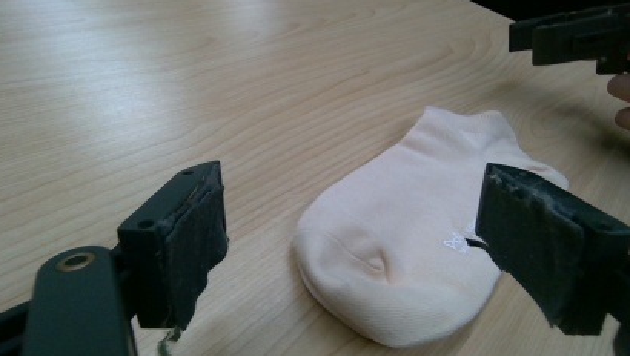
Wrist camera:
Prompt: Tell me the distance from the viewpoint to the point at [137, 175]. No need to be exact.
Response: 160 mm.

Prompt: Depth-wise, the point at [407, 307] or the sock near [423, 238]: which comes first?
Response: The point at [407, 307].

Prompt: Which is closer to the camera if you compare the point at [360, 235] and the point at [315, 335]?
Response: The point at [315, 335].

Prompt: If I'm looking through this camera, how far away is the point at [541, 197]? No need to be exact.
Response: 75 mm.

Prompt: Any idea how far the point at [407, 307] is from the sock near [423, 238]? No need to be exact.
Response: 41 mm.

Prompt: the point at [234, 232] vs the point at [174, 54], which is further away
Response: The point at [174, 54].

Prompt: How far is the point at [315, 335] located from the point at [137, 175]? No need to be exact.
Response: 110 mm.

